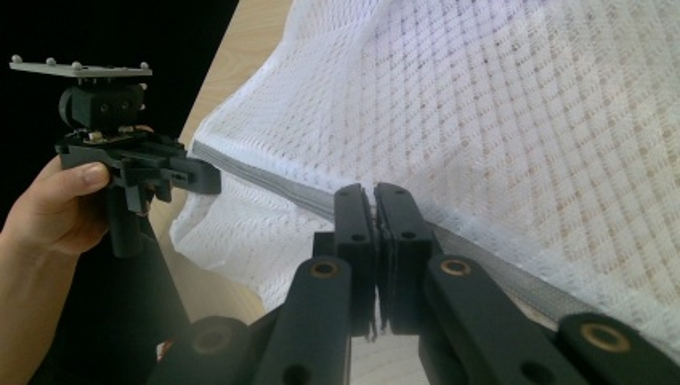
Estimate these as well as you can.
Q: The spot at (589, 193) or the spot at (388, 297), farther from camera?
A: The spot at (589, 193) is further away.
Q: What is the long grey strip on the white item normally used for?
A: opening and closing it
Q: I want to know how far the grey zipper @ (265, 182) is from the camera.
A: Roughly 18.7 centimetres from the viewpoint.
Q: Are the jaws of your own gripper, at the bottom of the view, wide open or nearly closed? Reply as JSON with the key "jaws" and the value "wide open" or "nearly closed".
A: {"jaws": "nearly closed"}
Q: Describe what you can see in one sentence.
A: A white mesh fabric item with a grey zipper lies on a light wooden surface, with black gripper jaws in the foreground and a hand holding another black gripper at the left.
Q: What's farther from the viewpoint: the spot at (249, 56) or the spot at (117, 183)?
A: It's the spot at (249, 56).
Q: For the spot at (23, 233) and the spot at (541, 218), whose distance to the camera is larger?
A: The spot at (23, 233) is the farther one.
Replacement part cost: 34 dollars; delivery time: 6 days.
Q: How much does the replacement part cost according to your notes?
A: 34 dollars
